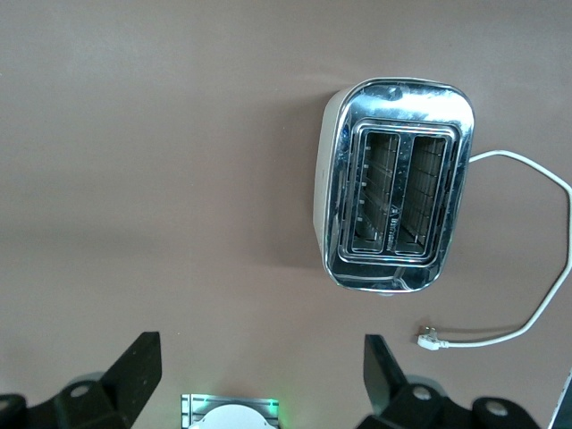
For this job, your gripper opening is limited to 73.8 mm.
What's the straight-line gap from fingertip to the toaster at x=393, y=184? 274 mm
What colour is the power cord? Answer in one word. White
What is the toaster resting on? The toaster is resting on a plain, flat surface.
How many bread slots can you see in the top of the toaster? Two slots
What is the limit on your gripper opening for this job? My gripper opening is limited to 73.8 mm.
